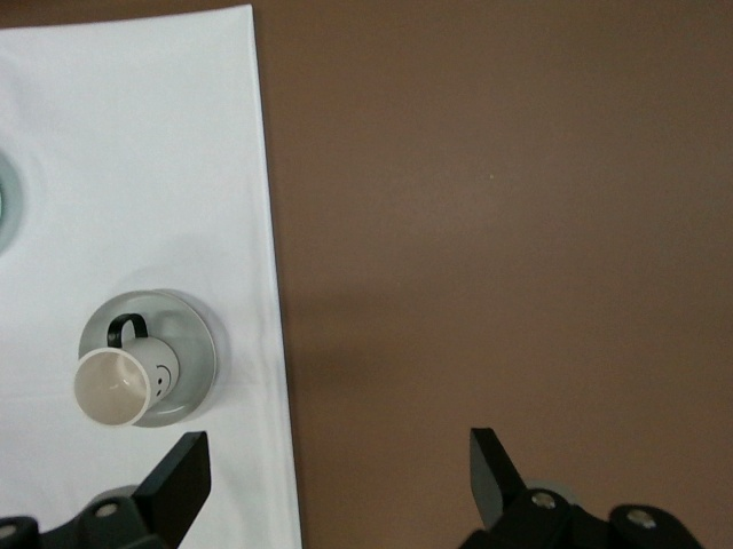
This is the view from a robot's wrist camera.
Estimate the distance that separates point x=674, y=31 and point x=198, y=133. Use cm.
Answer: 60.1 cm.
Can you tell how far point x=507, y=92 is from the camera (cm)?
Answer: 54.7 cm.
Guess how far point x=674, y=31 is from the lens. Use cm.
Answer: 53.2 cm.
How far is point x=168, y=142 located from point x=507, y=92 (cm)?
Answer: 43.7 cm.
